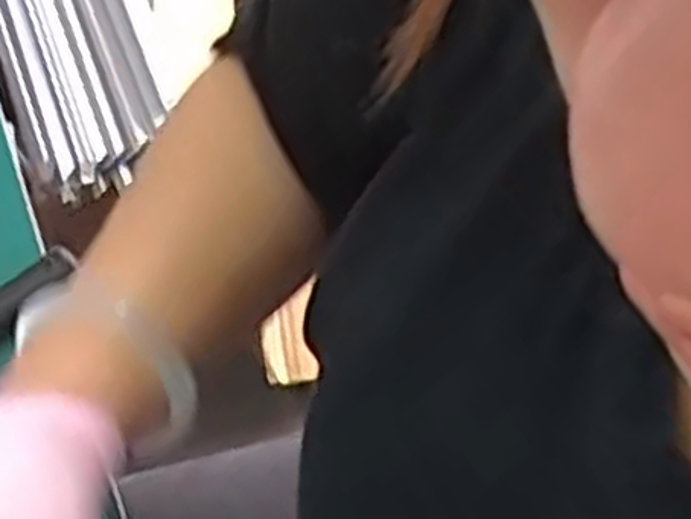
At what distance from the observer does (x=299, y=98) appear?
0.46 m

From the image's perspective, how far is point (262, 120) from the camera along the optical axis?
48.2cm

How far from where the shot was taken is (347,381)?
0.40 meters

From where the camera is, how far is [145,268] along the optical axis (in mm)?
451

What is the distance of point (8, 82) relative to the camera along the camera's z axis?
73.1cm

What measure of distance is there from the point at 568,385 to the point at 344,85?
0.19m

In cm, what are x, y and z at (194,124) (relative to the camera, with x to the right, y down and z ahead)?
(-6.5, -5.8, 49.6)

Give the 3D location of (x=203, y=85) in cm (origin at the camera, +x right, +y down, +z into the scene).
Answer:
(-6.3, -7.6, 50.8)

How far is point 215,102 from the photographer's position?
49.9 cm

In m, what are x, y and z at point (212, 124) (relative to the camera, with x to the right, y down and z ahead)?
(-0.057, -0.058, 0.494)

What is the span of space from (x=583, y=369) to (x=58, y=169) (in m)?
0.59

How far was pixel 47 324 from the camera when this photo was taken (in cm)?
43.2

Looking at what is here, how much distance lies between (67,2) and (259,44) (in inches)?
19.12

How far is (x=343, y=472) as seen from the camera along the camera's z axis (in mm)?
385

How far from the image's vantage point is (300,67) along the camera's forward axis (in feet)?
1.47
